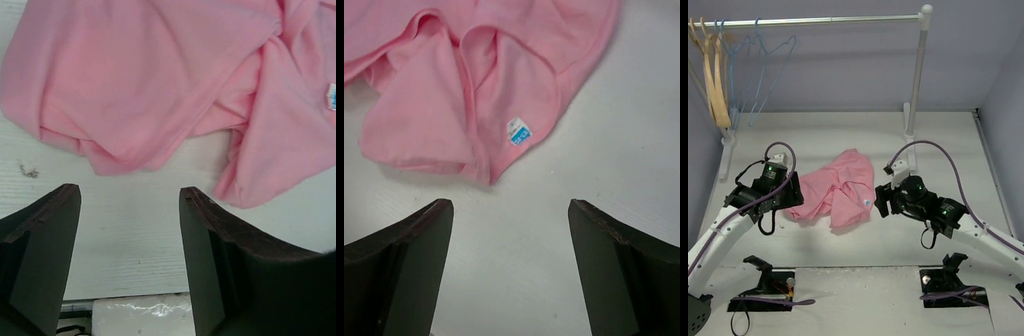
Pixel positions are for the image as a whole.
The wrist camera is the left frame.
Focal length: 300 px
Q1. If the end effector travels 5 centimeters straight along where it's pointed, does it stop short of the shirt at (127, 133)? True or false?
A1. true

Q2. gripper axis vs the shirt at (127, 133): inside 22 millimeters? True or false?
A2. false

